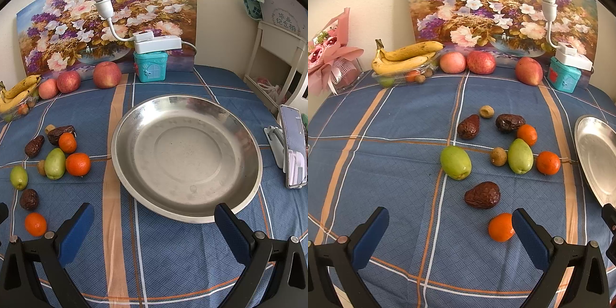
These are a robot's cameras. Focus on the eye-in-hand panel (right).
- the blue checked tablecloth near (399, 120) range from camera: 28 centimeters
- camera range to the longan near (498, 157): 19 centimeters
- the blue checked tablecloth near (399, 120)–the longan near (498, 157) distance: 20 centimeters
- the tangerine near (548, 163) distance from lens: 17 centimeters
